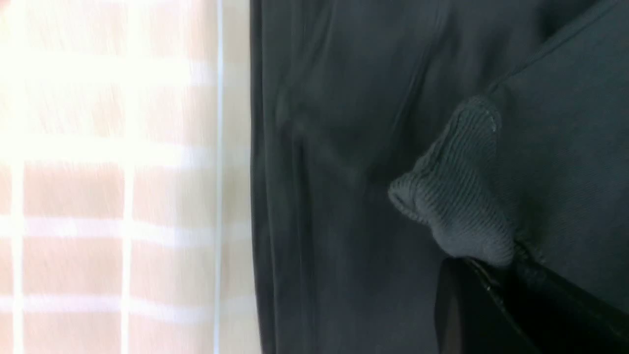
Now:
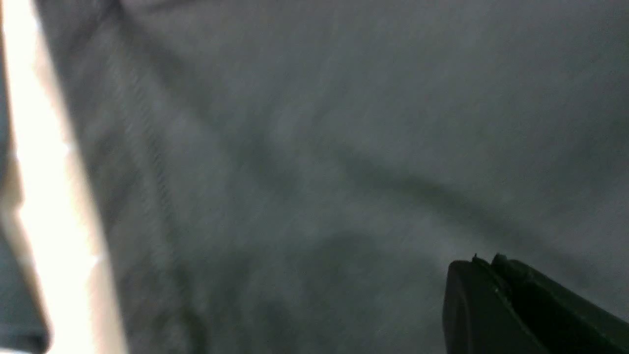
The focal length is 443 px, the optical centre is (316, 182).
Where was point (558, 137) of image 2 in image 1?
out of view
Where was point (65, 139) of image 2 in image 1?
out of view
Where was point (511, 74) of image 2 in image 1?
out of view
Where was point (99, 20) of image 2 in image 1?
out of view
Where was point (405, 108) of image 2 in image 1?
out of view
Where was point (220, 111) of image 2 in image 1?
out of view
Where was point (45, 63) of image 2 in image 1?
out of view
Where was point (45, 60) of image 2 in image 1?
out of view
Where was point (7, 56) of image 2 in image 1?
out of view
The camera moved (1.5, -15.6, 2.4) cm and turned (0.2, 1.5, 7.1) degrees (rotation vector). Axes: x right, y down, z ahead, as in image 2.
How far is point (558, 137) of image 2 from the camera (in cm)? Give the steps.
In image 1: out of view, so can't triangulate
Depth ≈ 19.2 cm
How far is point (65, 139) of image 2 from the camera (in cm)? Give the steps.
In image 1: out of view, so can't triangulate
Depth ≈ 14.1 cm
